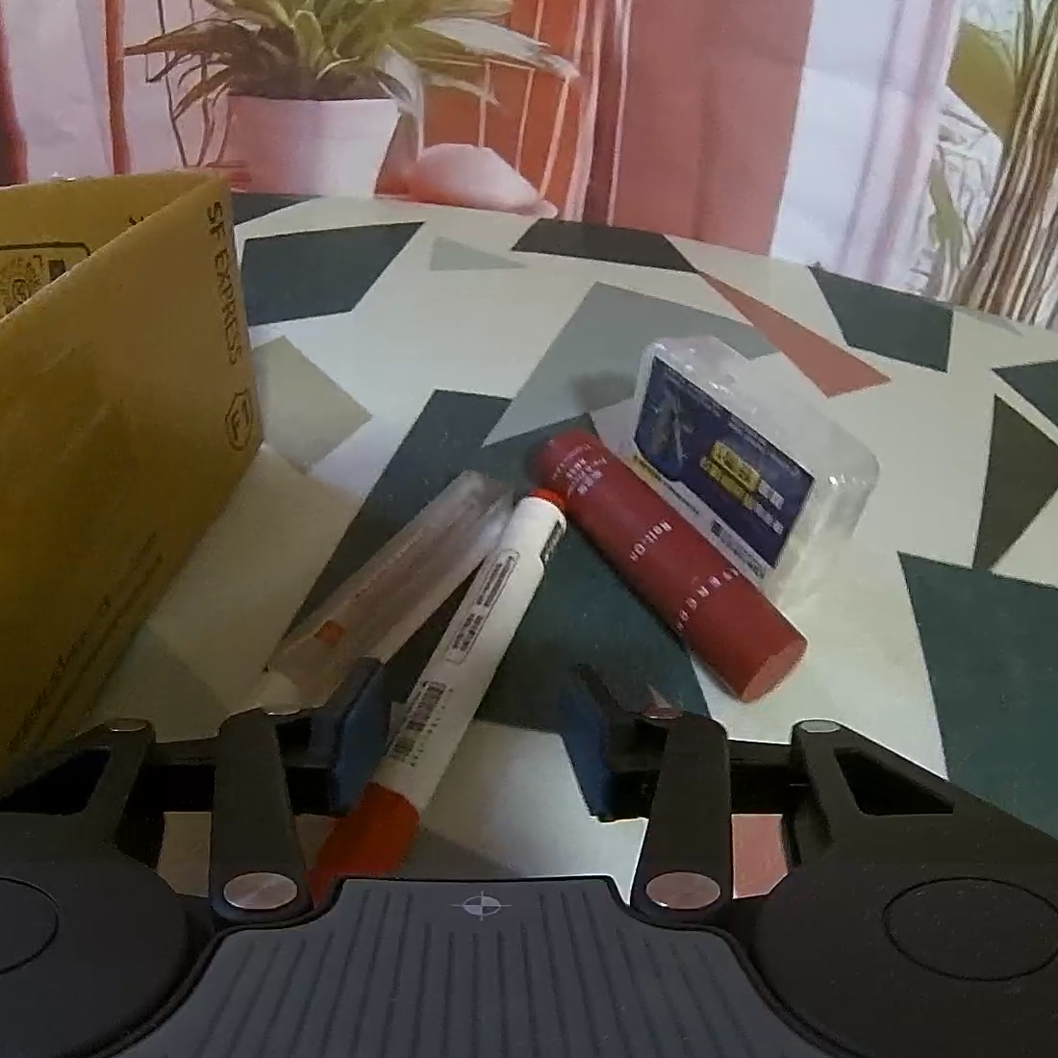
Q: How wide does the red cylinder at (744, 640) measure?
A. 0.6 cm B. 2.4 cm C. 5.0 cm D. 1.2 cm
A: B
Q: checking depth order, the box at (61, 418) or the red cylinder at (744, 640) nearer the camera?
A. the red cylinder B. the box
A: B
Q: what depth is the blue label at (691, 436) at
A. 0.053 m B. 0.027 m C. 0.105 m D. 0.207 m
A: D
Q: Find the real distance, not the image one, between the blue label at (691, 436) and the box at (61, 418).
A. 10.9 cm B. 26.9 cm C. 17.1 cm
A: C
